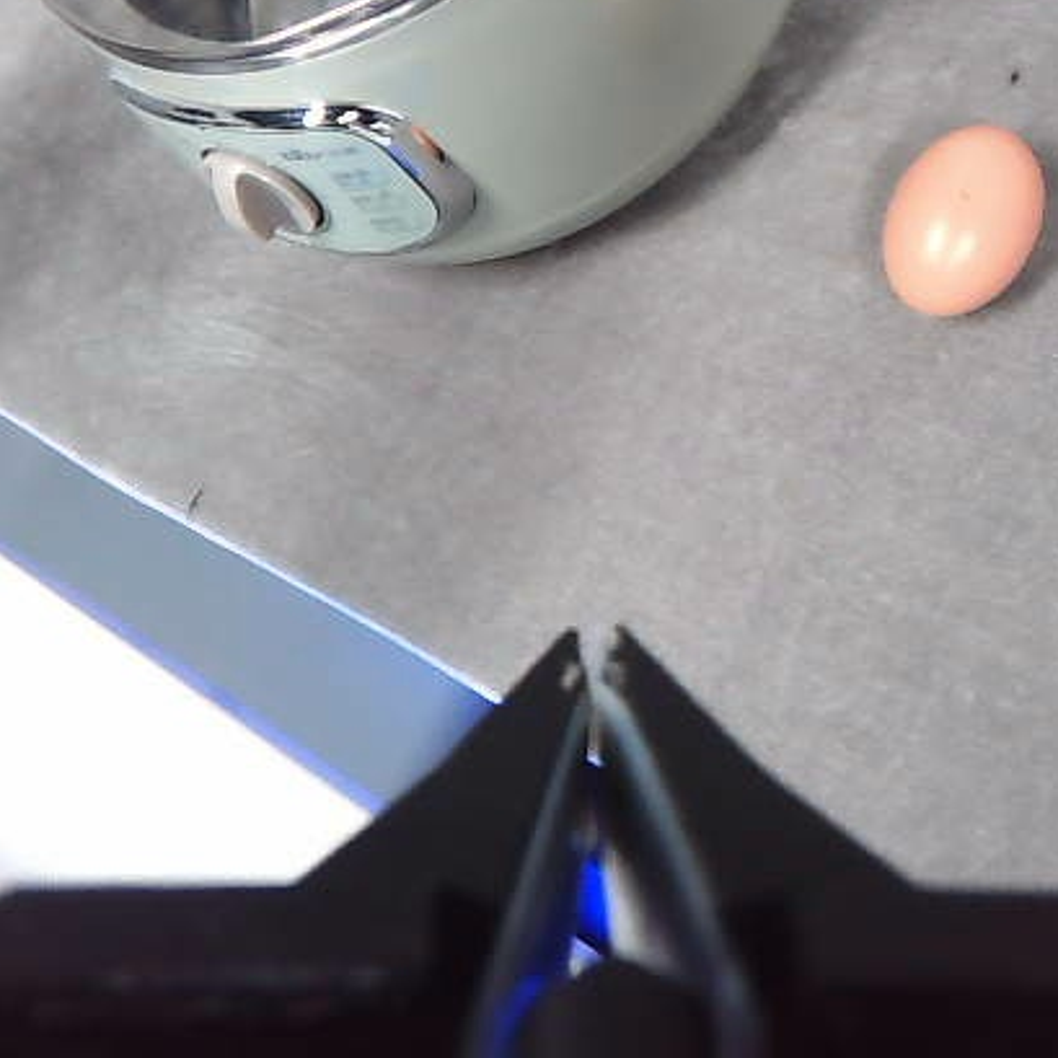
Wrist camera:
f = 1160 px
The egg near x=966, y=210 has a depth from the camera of 33.7 cm.
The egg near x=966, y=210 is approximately 4.4 cm in width.
